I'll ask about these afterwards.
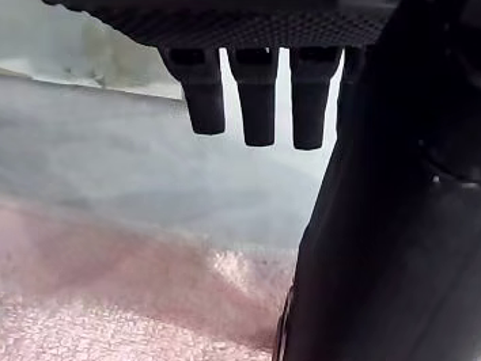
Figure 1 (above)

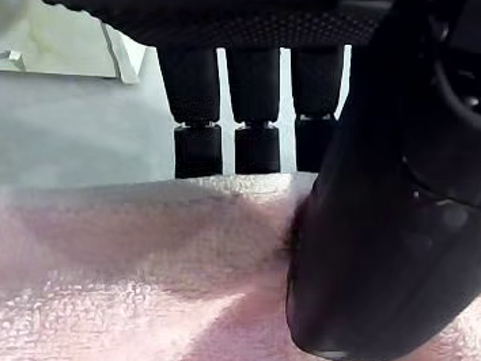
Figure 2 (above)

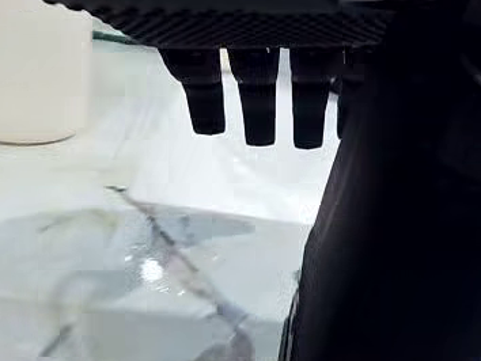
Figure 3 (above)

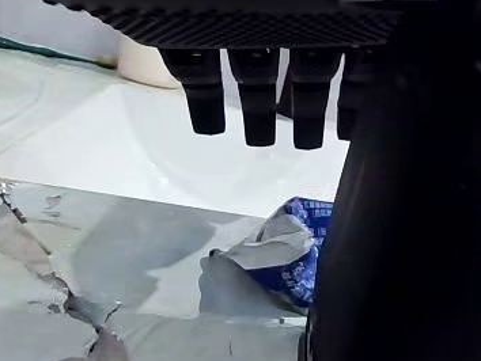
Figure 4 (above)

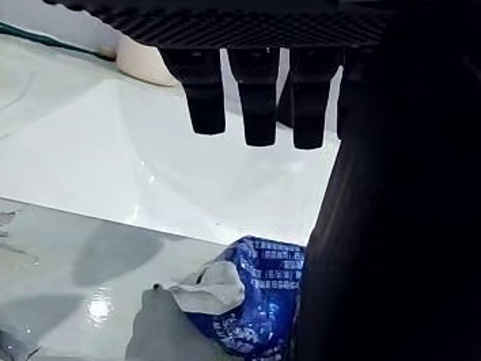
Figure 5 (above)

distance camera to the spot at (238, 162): 52.2 centimetres
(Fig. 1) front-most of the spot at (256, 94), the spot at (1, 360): The spot at (256, 94)
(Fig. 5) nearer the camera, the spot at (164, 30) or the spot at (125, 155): The spot at (164, 30)
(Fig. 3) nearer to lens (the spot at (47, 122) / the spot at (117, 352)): The spot at (117, 352)
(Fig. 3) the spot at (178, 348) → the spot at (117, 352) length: 2.5 centimetres
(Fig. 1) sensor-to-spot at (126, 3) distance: 6.1 centimetres
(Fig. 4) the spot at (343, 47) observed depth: 9.4 centimetres
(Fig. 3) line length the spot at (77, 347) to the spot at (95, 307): 2.2 centimetres
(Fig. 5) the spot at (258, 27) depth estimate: 7.0 centimetres
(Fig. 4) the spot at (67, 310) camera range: 13.0 centimetres
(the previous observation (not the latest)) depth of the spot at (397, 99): 3.9 centimetres
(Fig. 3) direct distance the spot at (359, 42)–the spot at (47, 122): 25.0 centimetres
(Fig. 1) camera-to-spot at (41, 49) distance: 29.5 centimetres
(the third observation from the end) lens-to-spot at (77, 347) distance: 19.1 centimetres
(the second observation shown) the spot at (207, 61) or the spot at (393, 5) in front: The spot at (393, 5)
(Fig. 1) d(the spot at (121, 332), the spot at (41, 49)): 20.6 centimetres
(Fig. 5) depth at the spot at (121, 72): 54.8 centimetres
